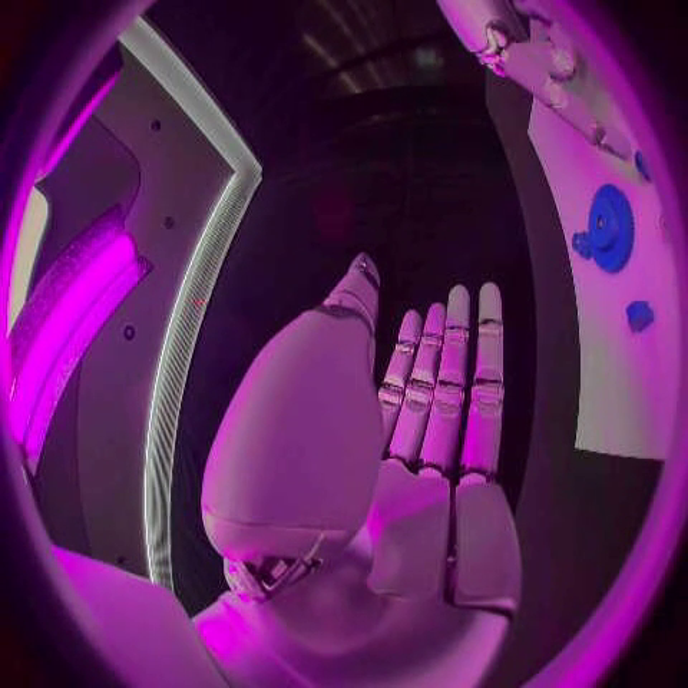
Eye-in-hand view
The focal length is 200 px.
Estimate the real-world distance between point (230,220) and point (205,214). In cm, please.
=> ~22.7 cm
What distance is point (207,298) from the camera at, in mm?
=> ~1324 mm
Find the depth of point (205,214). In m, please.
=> ~1.233 m
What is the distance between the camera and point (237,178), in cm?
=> ~135.6 cm
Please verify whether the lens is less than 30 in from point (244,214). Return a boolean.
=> false
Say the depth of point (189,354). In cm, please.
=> ~121.6 cm
